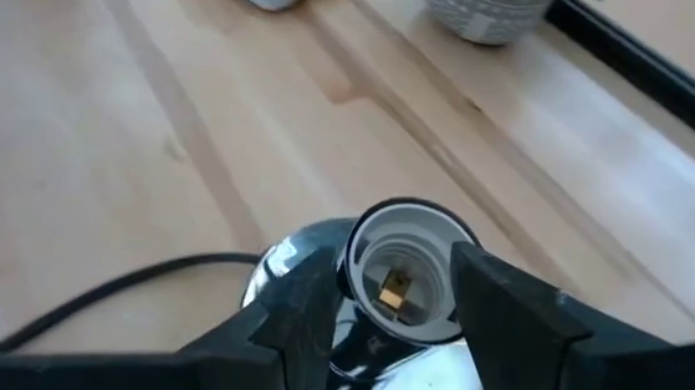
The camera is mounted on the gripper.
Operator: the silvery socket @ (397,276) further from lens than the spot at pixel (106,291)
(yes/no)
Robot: no
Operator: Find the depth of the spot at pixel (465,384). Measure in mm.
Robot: 151 millimeters
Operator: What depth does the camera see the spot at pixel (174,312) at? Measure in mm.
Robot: 165 millimeters
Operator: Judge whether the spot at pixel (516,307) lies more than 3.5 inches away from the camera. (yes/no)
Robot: no
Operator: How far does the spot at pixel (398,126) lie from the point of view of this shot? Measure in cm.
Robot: 23.6 centimeters
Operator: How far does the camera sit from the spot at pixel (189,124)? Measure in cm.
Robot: 21.6 centimeters
